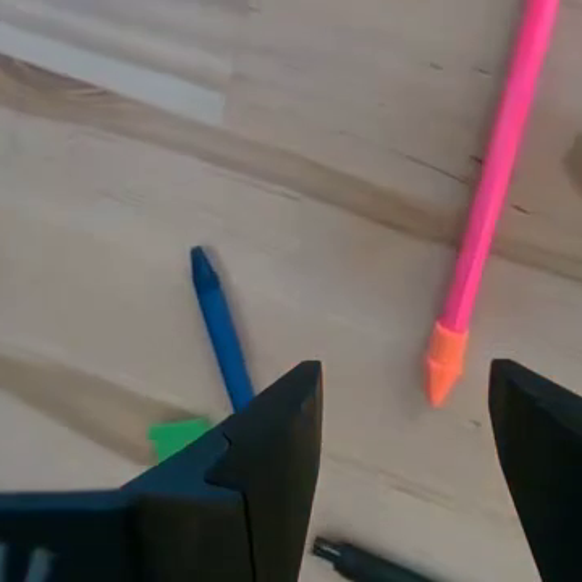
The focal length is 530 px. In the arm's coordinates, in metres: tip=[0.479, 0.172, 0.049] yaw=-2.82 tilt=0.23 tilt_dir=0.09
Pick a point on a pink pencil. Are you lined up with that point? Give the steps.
Pink pencil: at (497, 183)
Where the gripper would land: (435, 310)
Gap right in the image ~ 0.014 m
Gap up in the image ~ 0.036 m
Image right, in the arm's axes = (cos(yaw), sin(yaw)) = (cos(-2.82), sin(-2.82)) = (-0.949, -0.316)
Image up, in the arm's axes = (-sin(yaw), cos(yaw)) = (0.316, -0.949)
Move = gap right * image right + gap up * image up = 0.014 * (-0.949, -0.316) + 0.036 * (0.316, -0.949) = (-0.002, -0.039) m
Goal = tip + move = (0.479, 0.172) + (-0.002, -0.039) = (0.477, 0.133) m
Length of the move = sqrt((-0.002)**2 + (-0.039)**2) = 0.039 m
Lined up (within 0.02 m)? 0.039 >= 0.02, so no
